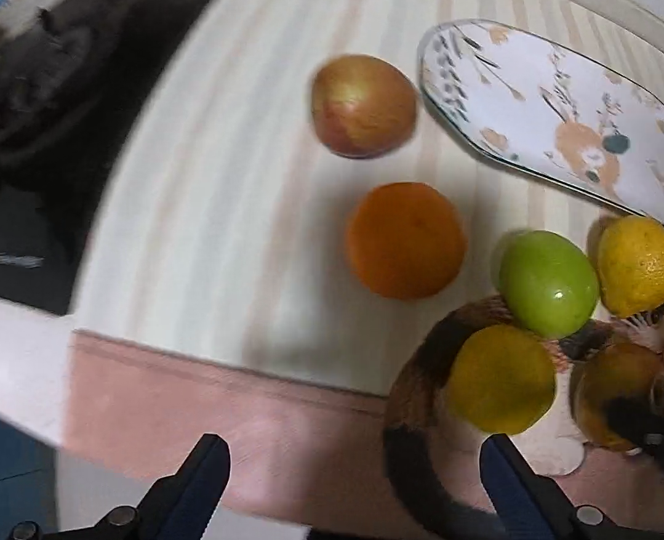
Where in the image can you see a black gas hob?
[43, 120]

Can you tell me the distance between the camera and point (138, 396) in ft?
0.687

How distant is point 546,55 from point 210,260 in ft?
1.040

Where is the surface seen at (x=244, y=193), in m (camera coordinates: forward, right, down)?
(0.241, -0.058, -0.052)

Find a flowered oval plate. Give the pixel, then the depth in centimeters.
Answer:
[566,120], 24.4 centimeters

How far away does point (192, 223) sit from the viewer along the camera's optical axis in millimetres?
238

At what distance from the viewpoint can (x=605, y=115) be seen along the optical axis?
247 mm

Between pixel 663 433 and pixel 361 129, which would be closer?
pixel 663 433

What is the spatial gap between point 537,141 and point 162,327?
28.8 cm

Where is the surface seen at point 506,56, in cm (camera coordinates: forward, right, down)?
(25.9, 14.1, -18.8)

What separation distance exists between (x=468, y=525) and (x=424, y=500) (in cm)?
3.5

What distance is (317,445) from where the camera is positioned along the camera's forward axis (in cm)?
19.8

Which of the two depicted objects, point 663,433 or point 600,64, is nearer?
point 663,433

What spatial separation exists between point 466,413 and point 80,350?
251mm

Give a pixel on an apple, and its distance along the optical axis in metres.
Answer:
[363,104], 0.193 metres

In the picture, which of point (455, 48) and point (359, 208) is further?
point (455, 48)

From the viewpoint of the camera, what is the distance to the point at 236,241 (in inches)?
9.16

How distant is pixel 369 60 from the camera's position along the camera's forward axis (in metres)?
0.198

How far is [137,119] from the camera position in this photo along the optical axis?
0.268 m

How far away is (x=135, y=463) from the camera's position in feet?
0.648
